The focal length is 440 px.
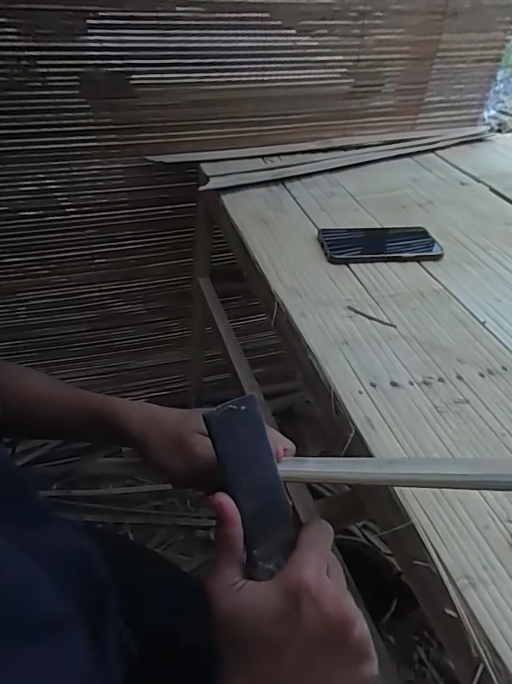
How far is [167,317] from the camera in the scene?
108.2 cm

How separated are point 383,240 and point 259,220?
0.613 feet

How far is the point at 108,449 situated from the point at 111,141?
0.775 metres

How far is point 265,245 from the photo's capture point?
2.042ft

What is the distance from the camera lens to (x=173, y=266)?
38.83 inches

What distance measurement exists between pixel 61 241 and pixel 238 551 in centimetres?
80.0

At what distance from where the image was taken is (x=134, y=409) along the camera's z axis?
1.119 feet

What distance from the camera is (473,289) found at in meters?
0.574

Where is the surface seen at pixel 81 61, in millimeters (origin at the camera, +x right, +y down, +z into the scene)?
(-279, -450, 699)

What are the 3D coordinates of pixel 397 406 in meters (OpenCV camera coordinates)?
(0.135, 0.062, 0.418)

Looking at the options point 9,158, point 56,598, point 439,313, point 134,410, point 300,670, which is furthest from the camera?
point 9,158

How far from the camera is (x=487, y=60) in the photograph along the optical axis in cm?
91.0

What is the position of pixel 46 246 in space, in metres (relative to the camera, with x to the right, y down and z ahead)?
(-0.421, -0.191, 0.875)

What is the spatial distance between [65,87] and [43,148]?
10.8 cm

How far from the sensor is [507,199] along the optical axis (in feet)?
2.525

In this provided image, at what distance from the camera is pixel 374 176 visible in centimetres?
80.6

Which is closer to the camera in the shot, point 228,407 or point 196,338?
point 228,407

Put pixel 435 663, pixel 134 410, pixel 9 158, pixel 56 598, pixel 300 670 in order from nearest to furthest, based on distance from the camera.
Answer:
pixel 300 670
pixel 134 410
pixel 56 598
pixel 9 158
pixel 435 663

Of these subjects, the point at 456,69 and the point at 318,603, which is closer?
the point at 318,603

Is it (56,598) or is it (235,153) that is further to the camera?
(235,153)

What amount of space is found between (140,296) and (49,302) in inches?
7.70

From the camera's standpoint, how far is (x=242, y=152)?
2.784ft

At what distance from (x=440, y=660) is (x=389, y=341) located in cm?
86.8
